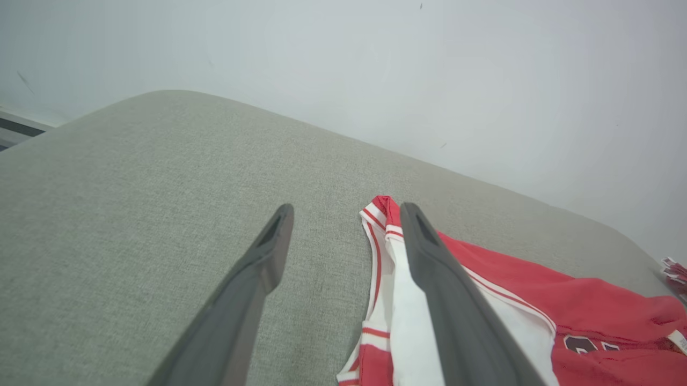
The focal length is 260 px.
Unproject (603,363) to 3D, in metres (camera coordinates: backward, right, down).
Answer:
(-0.208, 0.224, 0.136)

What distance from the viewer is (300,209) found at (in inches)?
10.26

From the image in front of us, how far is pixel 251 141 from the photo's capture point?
1.113 ft

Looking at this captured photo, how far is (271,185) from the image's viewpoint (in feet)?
0.905

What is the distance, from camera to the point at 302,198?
0.274 m

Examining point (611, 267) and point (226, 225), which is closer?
point (226, 225)

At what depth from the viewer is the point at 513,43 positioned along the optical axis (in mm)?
520

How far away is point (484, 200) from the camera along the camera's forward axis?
0.413 m

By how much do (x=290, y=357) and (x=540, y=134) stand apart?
2.453 ft

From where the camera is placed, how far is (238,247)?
0.687ft

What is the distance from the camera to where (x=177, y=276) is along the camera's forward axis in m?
0.180

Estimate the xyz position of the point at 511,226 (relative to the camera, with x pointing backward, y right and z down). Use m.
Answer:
(-0.367, 0.240, 0.030)

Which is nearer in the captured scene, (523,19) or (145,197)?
(145,197)

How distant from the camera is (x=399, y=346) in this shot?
0.176 m

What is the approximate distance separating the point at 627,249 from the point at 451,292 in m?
0.662

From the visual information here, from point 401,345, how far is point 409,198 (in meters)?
0.196

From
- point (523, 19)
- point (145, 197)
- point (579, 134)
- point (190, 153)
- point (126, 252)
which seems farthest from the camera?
point (579, 134)

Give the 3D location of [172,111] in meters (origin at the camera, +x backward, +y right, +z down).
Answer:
(-0.354, -0.239, -0.131)

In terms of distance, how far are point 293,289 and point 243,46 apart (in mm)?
554

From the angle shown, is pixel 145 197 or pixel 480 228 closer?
pixel 145 197

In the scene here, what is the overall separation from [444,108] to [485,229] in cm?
37.5

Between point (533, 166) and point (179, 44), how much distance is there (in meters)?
0.900

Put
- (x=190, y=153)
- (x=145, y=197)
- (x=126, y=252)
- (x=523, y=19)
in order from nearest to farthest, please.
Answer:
(x=126, y=252) < (x=145, y=197) < (x=190, y=153) < (x=523, y=19)
